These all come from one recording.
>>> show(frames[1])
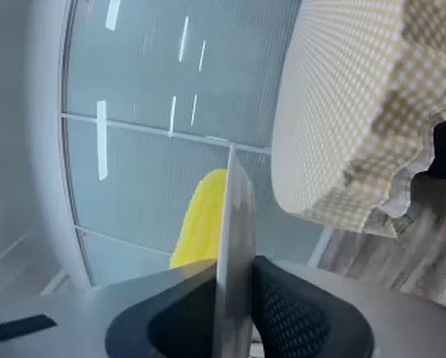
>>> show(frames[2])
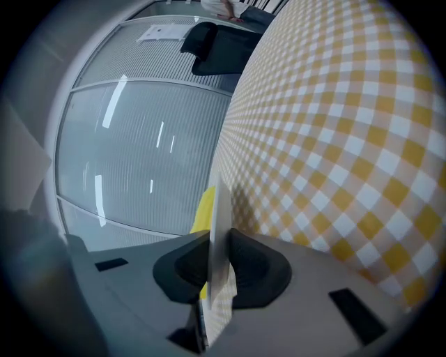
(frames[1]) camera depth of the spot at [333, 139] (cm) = 37
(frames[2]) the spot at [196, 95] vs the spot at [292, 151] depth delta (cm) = 51
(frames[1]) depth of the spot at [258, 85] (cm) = 119
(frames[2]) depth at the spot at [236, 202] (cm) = 19
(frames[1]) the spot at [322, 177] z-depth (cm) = 41
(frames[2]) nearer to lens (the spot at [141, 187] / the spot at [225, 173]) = spot at [225, 173]
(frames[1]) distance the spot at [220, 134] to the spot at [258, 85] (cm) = 40
